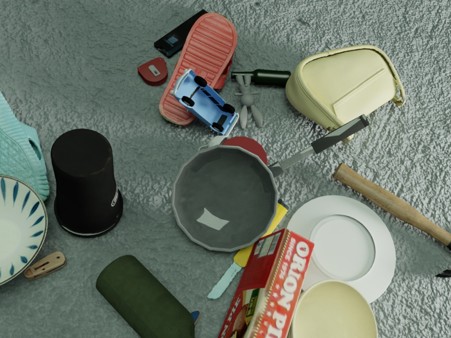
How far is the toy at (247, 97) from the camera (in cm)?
85.7
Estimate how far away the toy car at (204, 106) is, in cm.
78.8
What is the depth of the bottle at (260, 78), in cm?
89.5
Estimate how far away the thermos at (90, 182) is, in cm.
64.0
